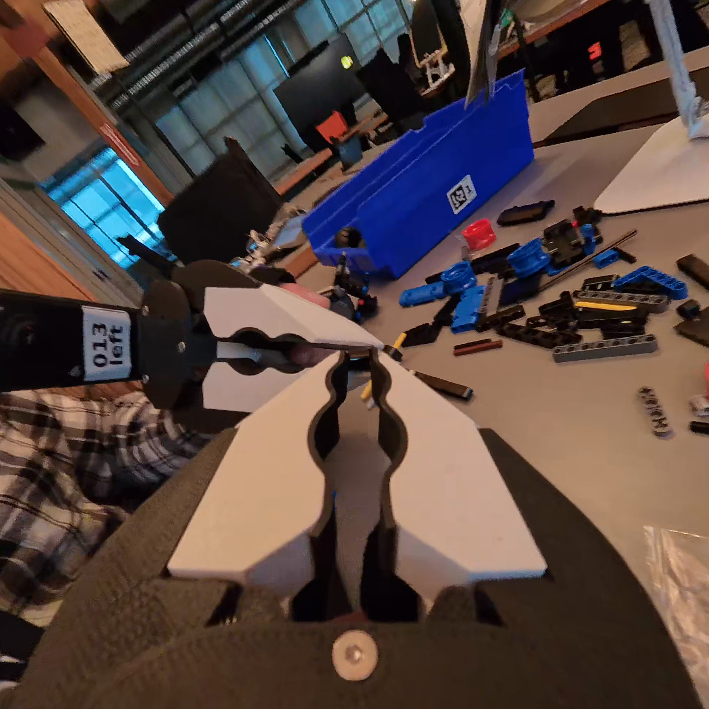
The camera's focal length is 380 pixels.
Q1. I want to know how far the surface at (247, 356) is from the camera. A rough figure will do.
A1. Estimated at 22 cm.

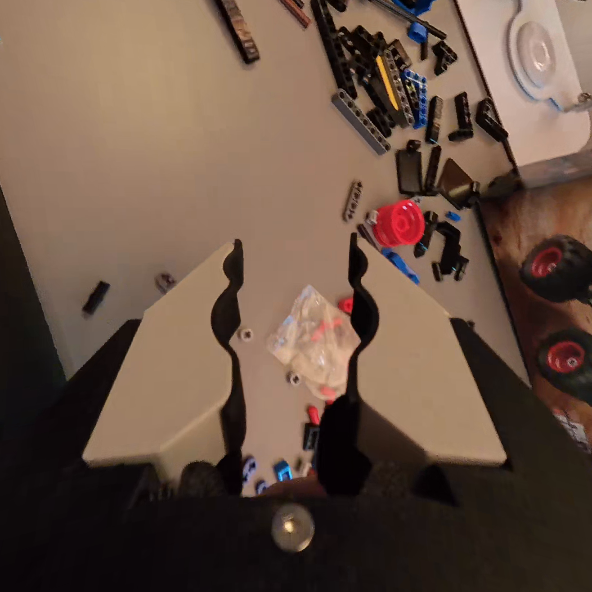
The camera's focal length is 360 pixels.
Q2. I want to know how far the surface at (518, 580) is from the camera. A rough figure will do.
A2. Estimated at 5 cm.

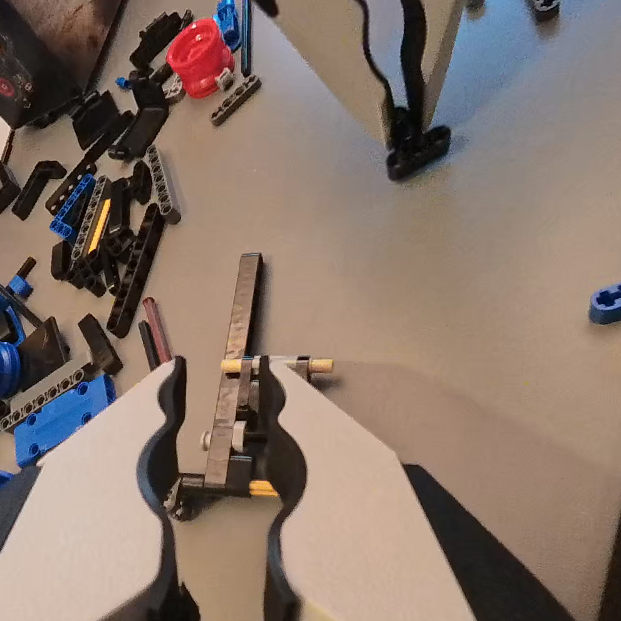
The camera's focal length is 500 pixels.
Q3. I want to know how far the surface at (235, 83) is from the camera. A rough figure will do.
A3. Estimated at 29 cm.

